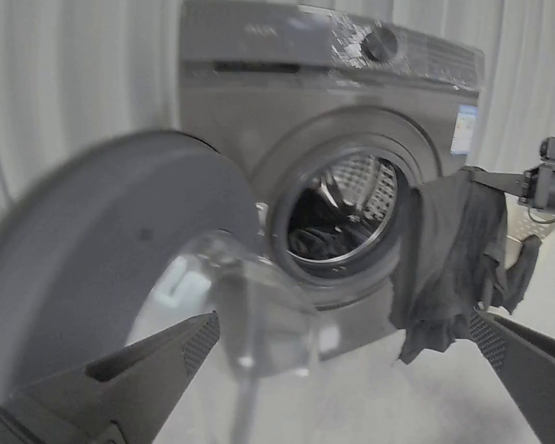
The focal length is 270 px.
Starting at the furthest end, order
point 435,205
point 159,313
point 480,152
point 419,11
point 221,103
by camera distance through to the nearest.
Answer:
point 480,152, point 419,11, point 221,103, point 435,205, point 159,313

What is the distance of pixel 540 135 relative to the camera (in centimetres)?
109.0

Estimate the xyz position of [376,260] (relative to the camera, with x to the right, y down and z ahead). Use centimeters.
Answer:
(22.7, 9.4, 59.9)

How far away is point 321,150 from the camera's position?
1.392 ft

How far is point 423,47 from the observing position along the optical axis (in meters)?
0.355

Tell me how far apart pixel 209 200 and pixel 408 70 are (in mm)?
383

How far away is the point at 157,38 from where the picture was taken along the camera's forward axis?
64.5 centimetres

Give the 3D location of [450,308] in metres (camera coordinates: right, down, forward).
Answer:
(0.217, 0.121, 0.296)

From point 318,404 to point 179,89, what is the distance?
0.749 m

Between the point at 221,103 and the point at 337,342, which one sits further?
the point at 337,342

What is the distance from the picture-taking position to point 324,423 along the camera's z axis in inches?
23.09

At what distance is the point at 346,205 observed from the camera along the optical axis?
0.838 m

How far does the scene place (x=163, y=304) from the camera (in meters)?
0.173

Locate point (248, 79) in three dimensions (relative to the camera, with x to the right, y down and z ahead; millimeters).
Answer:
(-46, -191, 338)

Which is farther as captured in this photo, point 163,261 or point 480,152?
point 480,152

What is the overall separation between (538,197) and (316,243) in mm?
521

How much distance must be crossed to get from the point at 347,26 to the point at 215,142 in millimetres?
261

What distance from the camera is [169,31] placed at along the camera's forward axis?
0.648 m

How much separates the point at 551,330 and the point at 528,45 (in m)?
1.361

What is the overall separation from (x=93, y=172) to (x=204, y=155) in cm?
10.1

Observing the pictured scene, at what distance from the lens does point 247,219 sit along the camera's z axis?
337mm

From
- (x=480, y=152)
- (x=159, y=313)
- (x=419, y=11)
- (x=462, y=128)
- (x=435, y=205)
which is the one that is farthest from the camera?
(x=480, y=152)
